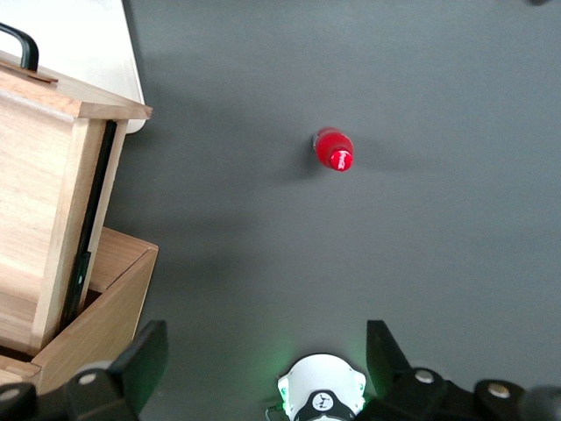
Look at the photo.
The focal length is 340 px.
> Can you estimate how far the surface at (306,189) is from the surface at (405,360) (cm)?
About 51.8 centimeters, straight-line.
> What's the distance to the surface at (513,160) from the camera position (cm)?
I'd say 59.4 centimeters.
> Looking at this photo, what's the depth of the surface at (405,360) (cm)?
About 10.6 centimeters from the camera.
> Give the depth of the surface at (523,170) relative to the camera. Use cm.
The camera is 59.9 centimeters from the surface at (523,170).
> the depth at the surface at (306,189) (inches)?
24.3 inches, roughly.
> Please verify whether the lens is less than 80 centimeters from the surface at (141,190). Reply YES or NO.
YES.
